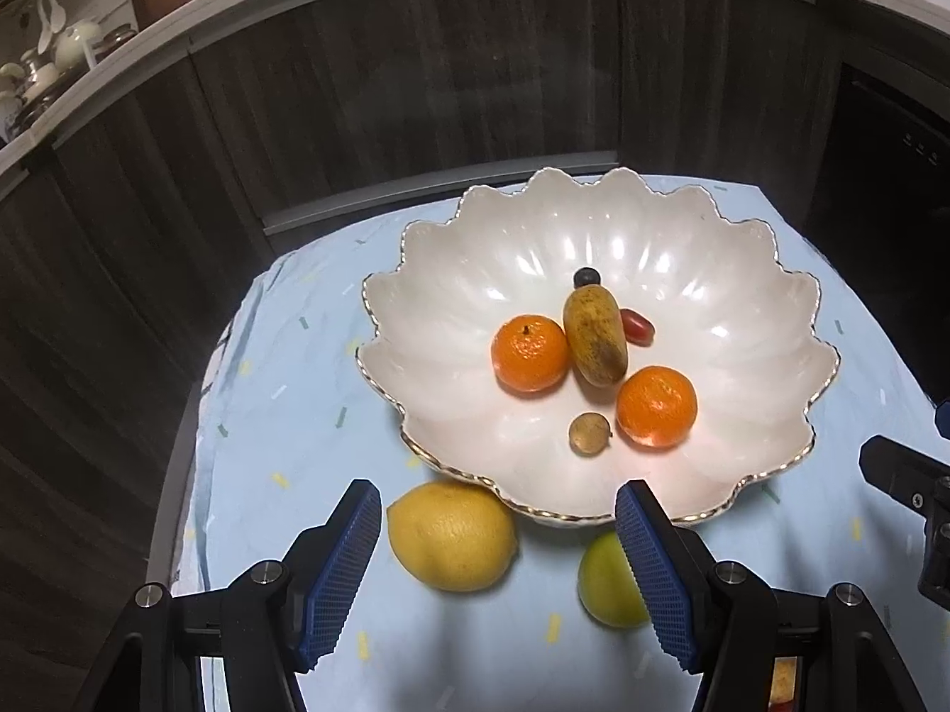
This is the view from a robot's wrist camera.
Teleop here, how wide is the brown-yellow oblong fruit at (x=594, y=335) so I can set the jaws? Tell me briefly.
Answer:
That'd be about 3.2 cm.
distance camera the green fruit at (x=606, y=585)
Tell me briefly.
Answer:
Maybe 16.5 cm.
Which is more close to camera, the red cherry tomato at (x=637, y=325) or the brown-yellow oblong fruit at (x=594, y=335)? Tell me briefly.
Answer:
The brown-yellow oblong fruit is nearer the lens.
Which is closest to the camera between the white scalloped bowl at (x=729, y=289) and the lemon at (x=453, y=537)? Tell me briefly.
Answer:
The closer one is the lemon.
Find the distance between the small round brown fruit at (x=589, y=433) and the camera. Tell me briefly.
Answer:
The depth is 22.7 cm.
